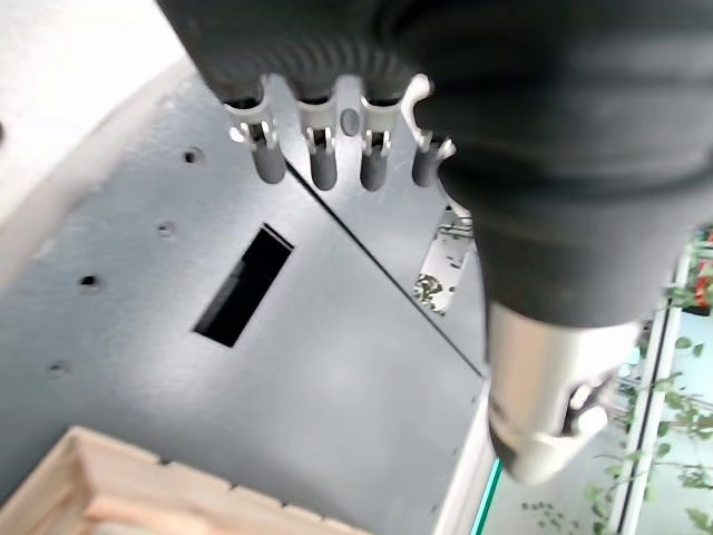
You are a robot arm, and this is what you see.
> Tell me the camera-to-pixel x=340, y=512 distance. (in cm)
35.4 centimetres
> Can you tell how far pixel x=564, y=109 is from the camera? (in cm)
4.5 centimetres
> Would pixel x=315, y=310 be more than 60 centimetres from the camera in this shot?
No
